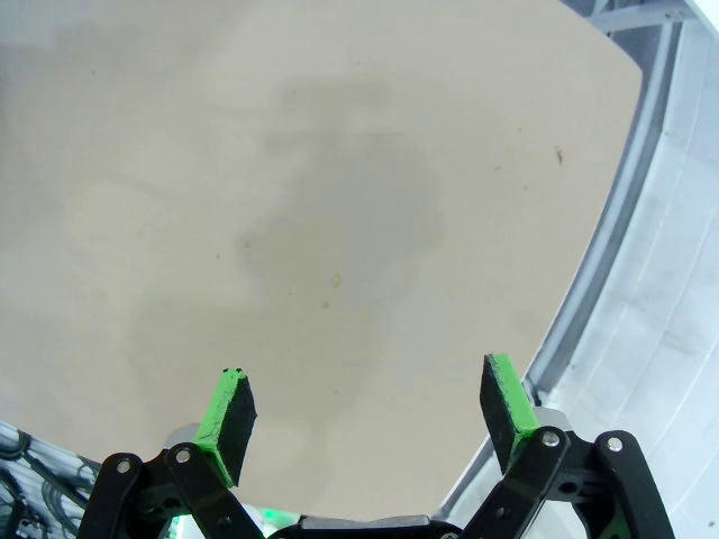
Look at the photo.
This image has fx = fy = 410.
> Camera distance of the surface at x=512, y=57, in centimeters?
I'd say 29.0 centimeters.
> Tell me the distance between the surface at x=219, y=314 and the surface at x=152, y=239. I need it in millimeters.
Close to 83 millimeters.
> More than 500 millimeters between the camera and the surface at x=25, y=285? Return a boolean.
false
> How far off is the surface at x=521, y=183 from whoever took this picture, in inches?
That's 12.9 inches.
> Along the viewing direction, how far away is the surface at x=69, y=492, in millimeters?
The surface at x=69, y=492 sits about 484 millimeters away.
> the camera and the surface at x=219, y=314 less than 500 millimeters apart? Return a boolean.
true
